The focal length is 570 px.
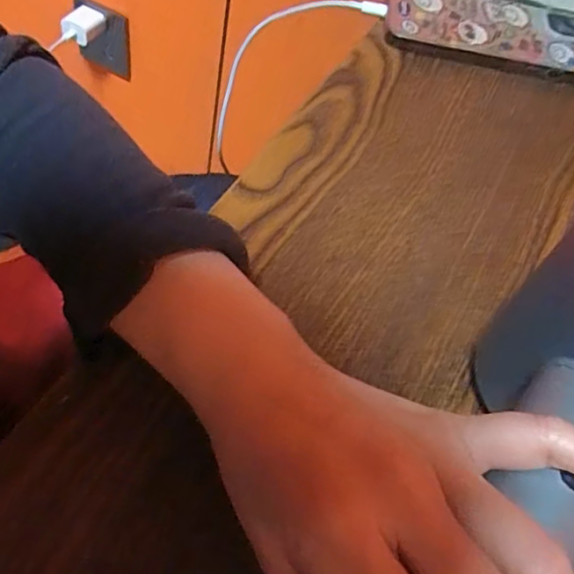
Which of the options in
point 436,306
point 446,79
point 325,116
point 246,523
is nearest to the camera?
point 246,523

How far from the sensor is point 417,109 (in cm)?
36.5

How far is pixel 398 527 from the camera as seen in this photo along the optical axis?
139 mm

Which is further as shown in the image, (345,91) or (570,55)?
(570,55)

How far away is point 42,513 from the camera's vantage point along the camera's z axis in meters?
0.191

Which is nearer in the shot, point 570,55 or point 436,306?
point 436,306

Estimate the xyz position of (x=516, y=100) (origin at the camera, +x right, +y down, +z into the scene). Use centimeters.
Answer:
(13.9, -11.3, 38.7)

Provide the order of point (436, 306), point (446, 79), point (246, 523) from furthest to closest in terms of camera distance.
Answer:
point (446, 79), point (436, 306), point (246, 523)

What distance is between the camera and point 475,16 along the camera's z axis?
16.31 inches

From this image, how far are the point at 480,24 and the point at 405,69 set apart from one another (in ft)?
0.217

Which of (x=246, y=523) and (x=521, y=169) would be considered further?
(x=521, y=169)

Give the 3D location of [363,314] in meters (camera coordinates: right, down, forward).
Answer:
(0.035, 0.014, 0.273)

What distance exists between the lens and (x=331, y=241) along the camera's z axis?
0.974 feet

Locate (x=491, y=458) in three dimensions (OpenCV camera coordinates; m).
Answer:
(0.058, 0.050, 0.168)

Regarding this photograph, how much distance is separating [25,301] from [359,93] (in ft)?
0.841

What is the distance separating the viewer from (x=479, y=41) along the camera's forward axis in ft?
1.308

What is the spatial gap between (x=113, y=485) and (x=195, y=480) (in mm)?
32

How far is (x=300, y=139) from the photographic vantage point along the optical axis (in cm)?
33.5

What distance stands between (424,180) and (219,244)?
15.3cm

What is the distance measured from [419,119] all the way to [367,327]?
15.3 cm

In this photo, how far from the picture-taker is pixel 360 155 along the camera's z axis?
0.337 metres

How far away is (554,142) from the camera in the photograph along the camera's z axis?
0.365m
